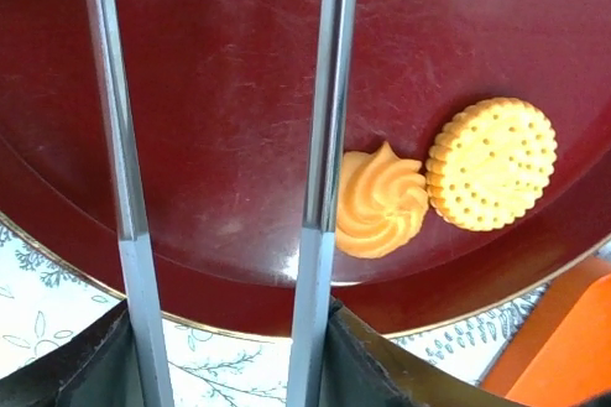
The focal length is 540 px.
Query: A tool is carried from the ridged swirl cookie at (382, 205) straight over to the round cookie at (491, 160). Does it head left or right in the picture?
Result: Right.
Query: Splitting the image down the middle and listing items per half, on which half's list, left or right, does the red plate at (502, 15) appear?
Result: Right.
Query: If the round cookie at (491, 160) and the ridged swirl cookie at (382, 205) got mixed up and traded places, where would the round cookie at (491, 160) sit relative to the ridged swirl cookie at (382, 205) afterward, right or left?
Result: Left.
